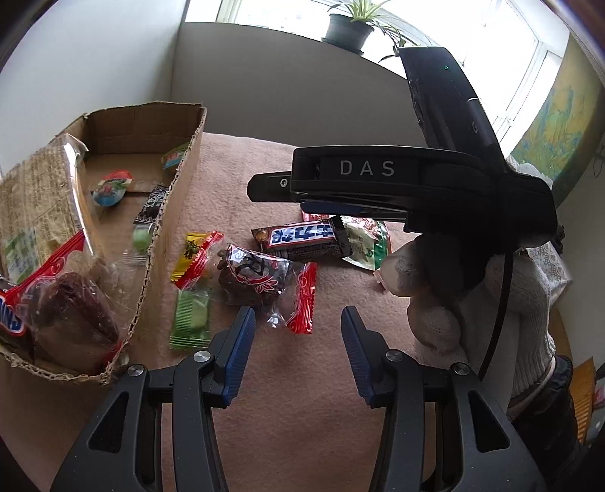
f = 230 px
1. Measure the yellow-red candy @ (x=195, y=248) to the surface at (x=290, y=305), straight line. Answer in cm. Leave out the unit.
7.9
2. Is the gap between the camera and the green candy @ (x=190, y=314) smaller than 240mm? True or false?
True.
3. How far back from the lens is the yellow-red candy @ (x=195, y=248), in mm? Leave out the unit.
154
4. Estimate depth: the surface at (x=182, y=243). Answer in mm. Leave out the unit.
164
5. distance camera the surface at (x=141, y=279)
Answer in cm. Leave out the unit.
13.0
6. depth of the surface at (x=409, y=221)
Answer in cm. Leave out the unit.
9.6
